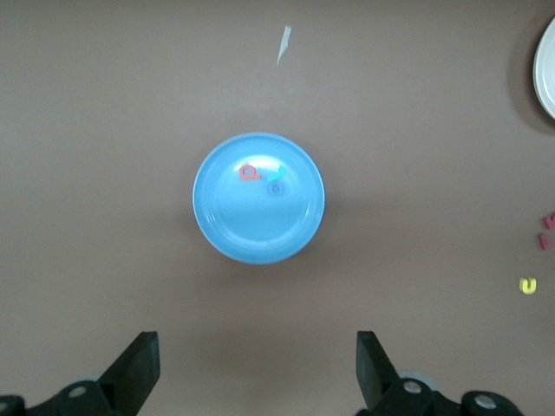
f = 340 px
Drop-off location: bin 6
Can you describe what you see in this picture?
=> A blue plate holding a few small colourful letter-like pieces sits on a plain greyish-brown surface, with more small pieces and part of a white round item at the right and two black gripper fingers at the bottom.
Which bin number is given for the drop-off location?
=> The drop-off location is bin 6.
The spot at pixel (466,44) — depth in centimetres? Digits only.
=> 49.6
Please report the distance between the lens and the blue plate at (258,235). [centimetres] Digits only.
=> 53.0
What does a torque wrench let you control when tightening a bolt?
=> The tightening torque
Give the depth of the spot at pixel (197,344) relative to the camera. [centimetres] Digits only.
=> 56.3
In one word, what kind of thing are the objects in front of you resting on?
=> Tabletop
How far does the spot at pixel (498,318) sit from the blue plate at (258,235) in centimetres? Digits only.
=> 43.9
